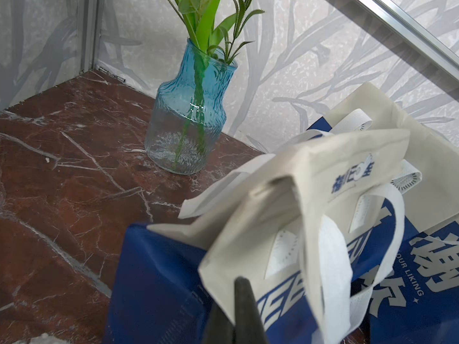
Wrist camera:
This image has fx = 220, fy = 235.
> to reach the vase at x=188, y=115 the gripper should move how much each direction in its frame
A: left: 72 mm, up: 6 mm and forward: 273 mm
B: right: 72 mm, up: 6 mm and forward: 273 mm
A
